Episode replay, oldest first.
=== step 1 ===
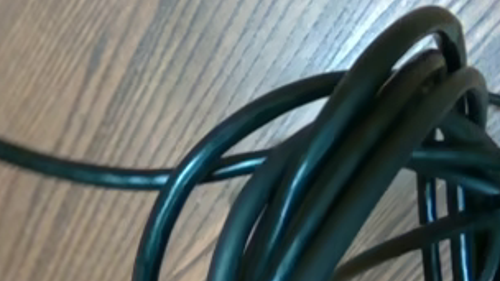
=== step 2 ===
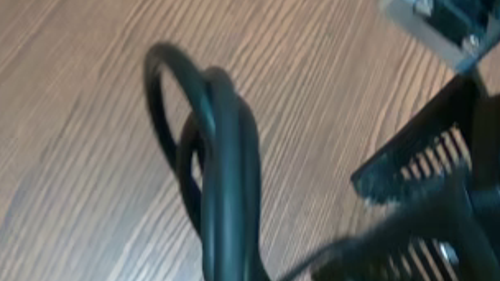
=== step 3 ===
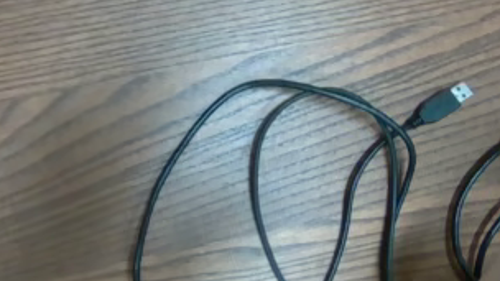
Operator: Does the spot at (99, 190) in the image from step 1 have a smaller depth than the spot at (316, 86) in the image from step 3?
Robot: yes
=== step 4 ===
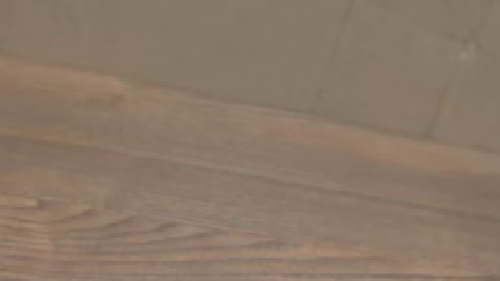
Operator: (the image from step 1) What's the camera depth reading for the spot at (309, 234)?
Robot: approx. 7.1 cm
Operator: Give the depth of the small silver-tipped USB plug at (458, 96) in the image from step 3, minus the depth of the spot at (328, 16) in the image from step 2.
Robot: -22.5 cm
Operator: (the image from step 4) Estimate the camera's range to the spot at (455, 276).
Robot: approx. 42.0 cm
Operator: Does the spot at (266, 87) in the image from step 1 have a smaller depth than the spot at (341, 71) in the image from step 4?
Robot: yes
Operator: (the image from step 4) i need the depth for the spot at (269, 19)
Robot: approx. 59.3 cm
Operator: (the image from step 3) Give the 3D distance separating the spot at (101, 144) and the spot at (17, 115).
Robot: approx. 5.7 cm
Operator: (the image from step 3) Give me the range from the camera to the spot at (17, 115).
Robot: approx. 34.4 cm
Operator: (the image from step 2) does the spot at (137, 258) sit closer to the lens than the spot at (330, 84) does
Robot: yes
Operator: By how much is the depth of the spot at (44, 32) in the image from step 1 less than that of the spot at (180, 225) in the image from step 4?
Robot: 7.1 cm
